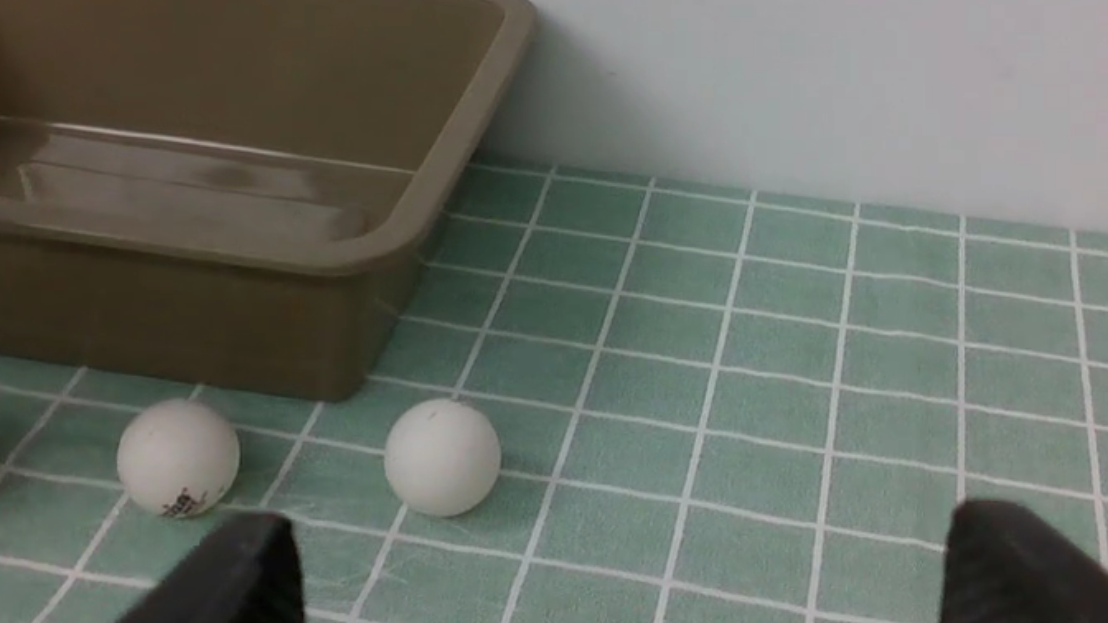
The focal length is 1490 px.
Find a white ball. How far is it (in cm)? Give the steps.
Position in the image: (444, 439)
Edges: (401, 498), (484, 416)
Apparent span = sqrt((484 - 401)**2 + (498 - 416)**2) = 117 px
True span ~ 4.0 cm
Distance = focal length * true span / apparent span = 1490 * 4.0 / 117 = 50.9 cm
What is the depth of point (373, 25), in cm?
67.7
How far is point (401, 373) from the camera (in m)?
0.59
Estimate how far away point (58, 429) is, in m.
0.56
